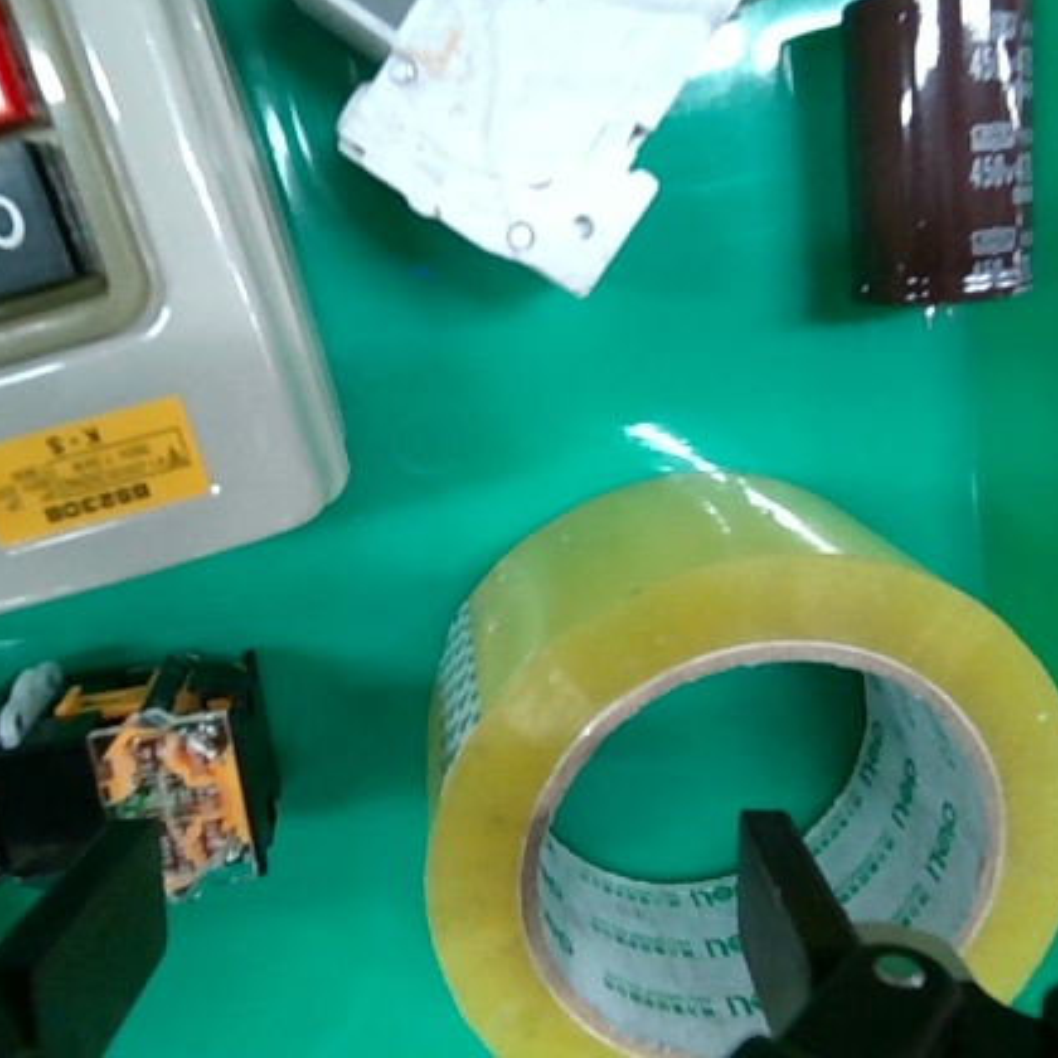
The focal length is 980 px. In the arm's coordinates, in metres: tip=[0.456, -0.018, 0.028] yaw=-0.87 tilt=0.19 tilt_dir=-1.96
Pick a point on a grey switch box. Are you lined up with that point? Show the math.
Grey switch box: at (3, 225)
Where the gripper would land: (455, 833)
Error right in the picture ≈ -0.053 m
Error up in the picture ≈ 0.101 m
Picture right, in the arm's axes = (cos(yaw), sin(yaw)) = (cos(-0.87), sin(-0.87)) = (0.645, -0.764)
Picture up, in the arm's axes = (-sin(yaw), cos(yaw)) = (0.764, 0.645)
Move = error right × picture right + error up × picture up = -0.053 × (0.645, -0.764) + 0.101 × (0.764, 0.645) = (0.043, 0.106) m
Goal = tip + move = (0.456, -0.018) + (0.043, 0.106) = (0.499, 0.088) m
Distance to move = √(0.043² + 0.106²) = 0.114 m
Lined up (within 0.02 m)? 0.114 ≥ 0.02, so no
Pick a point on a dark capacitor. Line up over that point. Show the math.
Dark capacitor: at (938, 142)
Where the gripper would land: (455, 833)
Error right in the picture ≈ 0.081 m
Error up in the picture ≈ 0.111 m
Picture right, in the arm's axes = (cos(yaw), sin(yaw)) = (cos(-0.87), sin(-0.87)) = (0.645, -0.764)
Picture up, in the arm's axes = (-sin(yaw), cos(yaw)) = (0.764, 0.645)
Move = error right × picture right + error up × picture up = 0.081 × (0.645, -0.764) + 0.111 × (0.764, 0.645) = (0.137, 0.010) m
Goal = tip + move = (0.456, -0.018) + (0.137, 0.010) = (0.593, -0.008) m
Distance to move = √(0.137² + 0.010²) = 0.137 m
Already lined up (within 0.02 m)? 0.137 ≥ 0.02, so no
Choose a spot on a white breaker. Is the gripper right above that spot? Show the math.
White breaker: at (512, 51)
Where the gripper would land: (455, 833)
Error right in the picture ≈ 0.012 m
Error up in the picture ≈ 0.123 m
Picture right, in the arm's axes = (cos(yaw), sin(yaw)) = (cos(-0.87), sin(-0.87)) = (0.645, -0.764)
Picture up, in the arm's axes = (-sin(yaw), cos(yaw)) = (0.764, 0.645)
Move = error right × picture right + error up × picture up = 0.012 × (0.645, -0.764) + 0.123 × (0.764, 0.645) = (0.102, 0.070) m
Goal = tip + move = (0.456, -0.018) + (0.102, 0.070) = (0.558, 0.052) m
Distance to move = √(0.102² + 0.070²) = 0.124 m
Lined up (within 0.02 m)? 0.124 ≥ 0.02, so no
